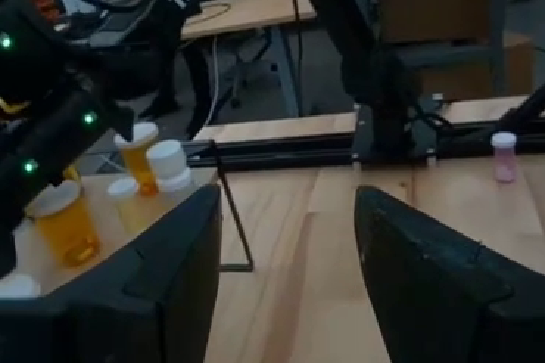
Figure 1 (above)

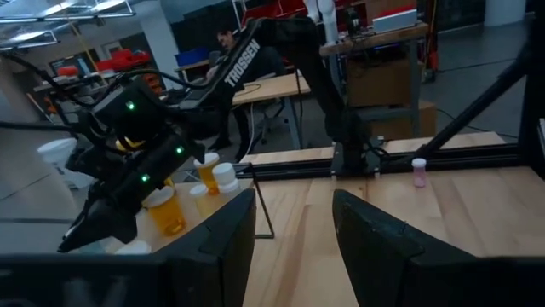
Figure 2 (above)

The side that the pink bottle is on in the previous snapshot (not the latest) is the right.
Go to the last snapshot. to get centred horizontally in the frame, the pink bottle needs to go left.
